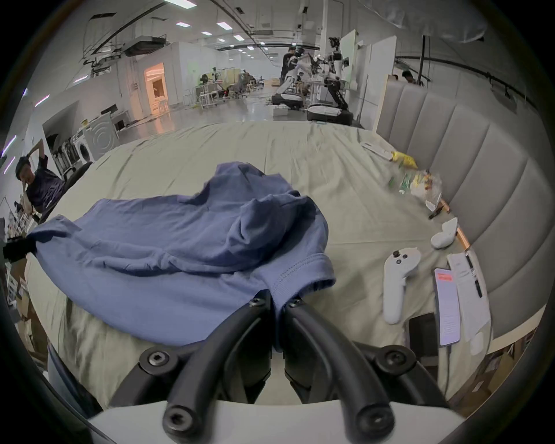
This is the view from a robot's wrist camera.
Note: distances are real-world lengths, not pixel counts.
### how far apart point (394,324) and point (329,83)
265.0 centimeters

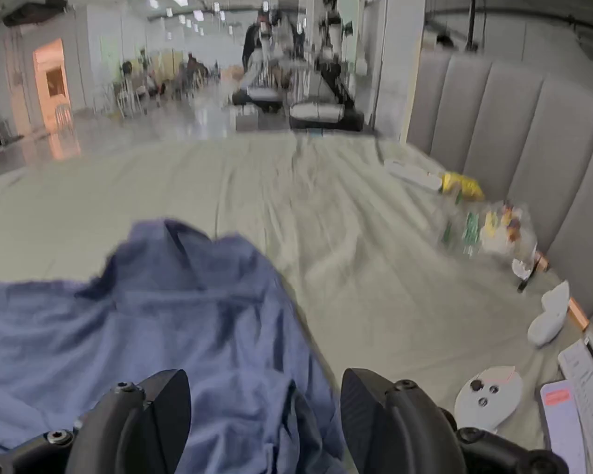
### how far apart point (164,207) and point (194,71)
649.3 centimeters

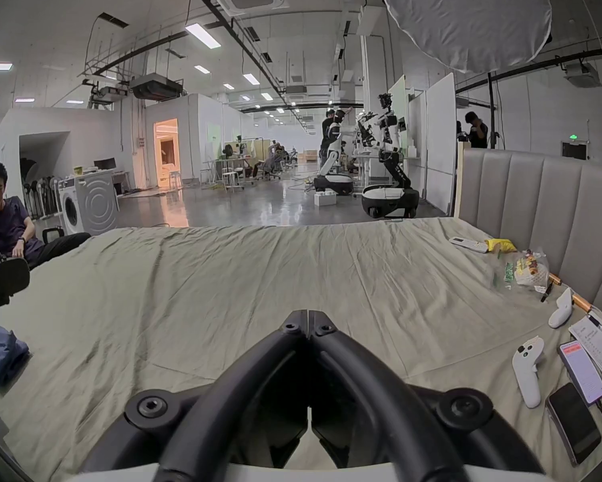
### how far apart point (299,216) and point (278,255)
232.3 centimeters

